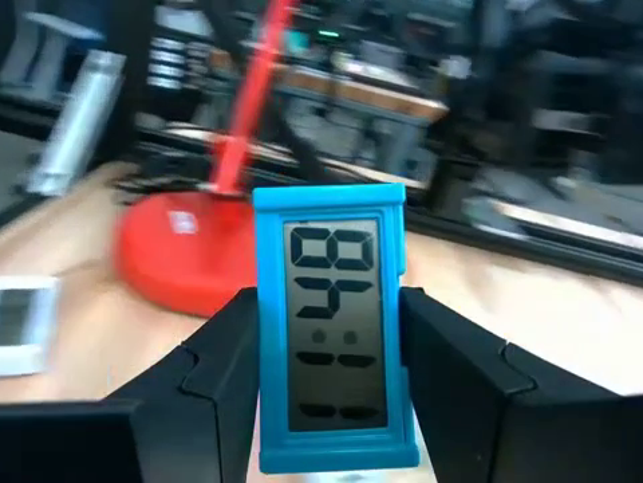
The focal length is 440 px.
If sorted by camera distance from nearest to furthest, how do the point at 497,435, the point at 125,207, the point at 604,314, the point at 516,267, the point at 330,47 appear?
the point at 497,435 < the point at 125,207 < the point at 604,314 < the point at 516,267 < the point at 330,47

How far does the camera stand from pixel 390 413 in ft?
0.313

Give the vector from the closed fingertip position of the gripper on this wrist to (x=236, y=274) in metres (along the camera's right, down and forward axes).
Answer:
(-0.061, 0.004, 0.176)

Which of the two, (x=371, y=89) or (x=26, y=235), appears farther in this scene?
(x=371, y=89)

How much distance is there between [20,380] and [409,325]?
0.203 m

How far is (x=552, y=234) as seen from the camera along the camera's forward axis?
0.533m

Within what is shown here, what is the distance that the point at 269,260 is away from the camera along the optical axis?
0.098 metres

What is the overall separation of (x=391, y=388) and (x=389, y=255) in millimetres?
29

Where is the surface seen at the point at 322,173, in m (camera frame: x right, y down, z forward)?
(0.000, -0.071, 0.457)

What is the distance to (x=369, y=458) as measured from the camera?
0.305ft

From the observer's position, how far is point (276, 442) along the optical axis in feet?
0.309

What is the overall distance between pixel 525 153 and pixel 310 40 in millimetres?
1515

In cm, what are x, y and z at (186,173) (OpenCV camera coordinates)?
(-12.8, -6.4, 40.6)

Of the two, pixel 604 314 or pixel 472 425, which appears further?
pixel 604 314

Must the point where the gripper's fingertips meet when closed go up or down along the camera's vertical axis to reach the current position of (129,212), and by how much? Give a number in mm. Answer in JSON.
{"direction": "up", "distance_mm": 39}

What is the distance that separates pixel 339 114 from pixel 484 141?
106.3 cm

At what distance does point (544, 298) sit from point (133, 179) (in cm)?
40.2

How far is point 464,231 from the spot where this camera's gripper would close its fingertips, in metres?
0.395

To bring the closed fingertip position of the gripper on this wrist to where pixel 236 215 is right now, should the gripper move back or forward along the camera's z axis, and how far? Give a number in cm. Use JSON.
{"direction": "forward", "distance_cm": 22.9}

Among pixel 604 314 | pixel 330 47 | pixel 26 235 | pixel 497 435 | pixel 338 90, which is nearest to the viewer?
pixel 497 435

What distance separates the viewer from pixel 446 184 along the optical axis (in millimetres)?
460

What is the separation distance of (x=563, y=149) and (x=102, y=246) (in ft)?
1.015

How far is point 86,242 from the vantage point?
0.313 m

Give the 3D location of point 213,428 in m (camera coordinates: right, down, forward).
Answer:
(-0.015, 0.026, 0.060)

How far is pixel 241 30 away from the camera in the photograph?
1.277 feet

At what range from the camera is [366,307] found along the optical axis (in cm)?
9.8

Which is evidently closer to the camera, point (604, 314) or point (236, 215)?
point (236, 215)
